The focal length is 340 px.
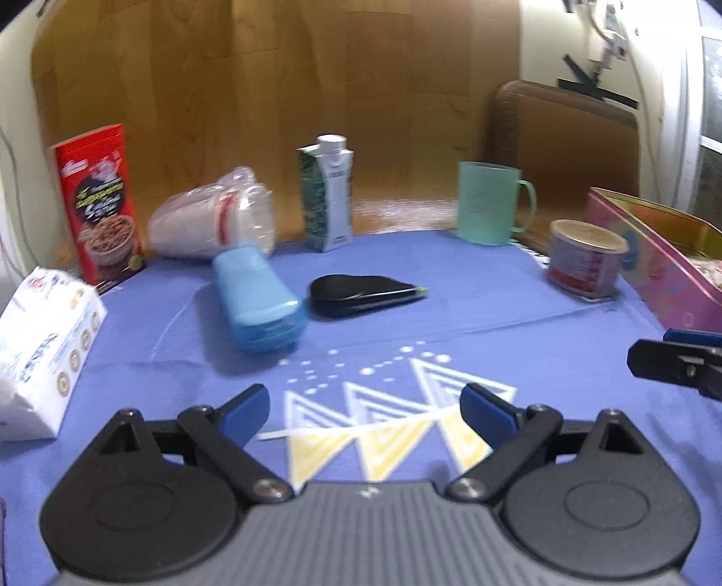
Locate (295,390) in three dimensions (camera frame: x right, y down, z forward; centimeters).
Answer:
(-4.3, 4.7, 19.1)

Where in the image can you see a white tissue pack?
[40,343]

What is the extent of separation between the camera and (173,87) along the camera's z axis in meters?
0.312

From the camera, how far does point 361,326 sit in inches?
9.65

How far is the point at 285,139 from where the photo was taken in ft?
1.284

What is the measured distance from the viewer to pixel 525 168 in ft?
1.404

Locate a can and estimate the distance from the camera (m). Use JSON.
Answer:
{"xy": [587, 257], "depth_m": 0.261}

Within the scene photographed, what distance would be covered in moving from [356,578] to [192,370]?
198 millimetres

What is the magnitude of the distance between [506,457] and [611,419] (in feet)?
0.128

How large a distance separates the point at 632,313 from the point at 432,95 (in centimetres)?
36.4

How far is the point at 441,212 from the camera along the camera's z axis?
0.462 meters

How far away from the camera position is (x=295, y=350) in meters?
0.223

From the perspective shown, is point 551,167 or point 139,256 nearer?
point 139,256

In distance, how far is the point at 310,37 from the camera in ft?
1.036

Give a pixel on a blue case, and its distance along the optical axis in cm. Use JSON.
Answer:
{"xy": [255, 298], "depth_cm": 21.2}

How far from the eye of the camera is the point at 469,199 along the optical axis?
14.97 inches

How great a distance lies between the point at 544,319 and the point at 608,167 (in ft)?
1.394

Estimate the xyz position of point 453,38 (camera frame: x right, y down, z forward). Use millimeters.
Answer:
(115, -371, 336)

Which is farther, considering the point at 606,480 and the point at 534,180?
the point at 534,180

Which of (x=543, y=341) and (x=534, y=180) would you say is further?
(x=534, y=180)

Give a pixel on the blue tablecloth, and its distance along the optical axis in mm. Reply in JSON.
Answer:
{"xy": [451, 325], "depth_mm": 245}

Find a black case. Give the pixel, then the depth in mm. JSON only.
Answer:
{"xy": [361, 293], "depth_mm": 257}

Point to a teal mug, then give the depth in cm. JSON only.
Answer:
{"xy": [490, 203], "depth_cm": 37.2}
